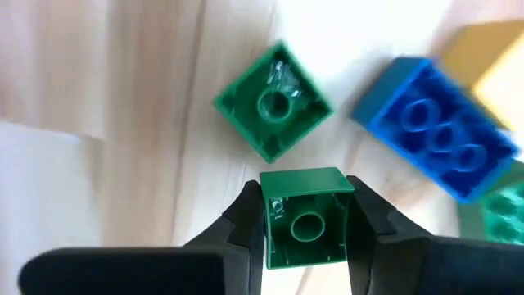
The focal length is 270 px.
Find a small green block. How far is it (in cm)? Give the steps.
Pixel: (305, 220)
Edges: (306, 170), (313, 264)
Apparent size = sqrt((313 - 306)^2 + (264 - 170)^2) = 94 px
Real size ≈ 3.3 cm
Distance = focal length * real size / apparent size = 270 * 3.3 / 94 = 9.5 cm
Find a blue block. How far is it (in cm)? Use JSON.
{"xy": [439, 140], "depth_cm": 10.7}
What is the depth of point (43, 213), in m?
0.12
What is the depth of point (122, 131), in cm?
11.3
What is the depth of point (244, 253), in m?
0.06
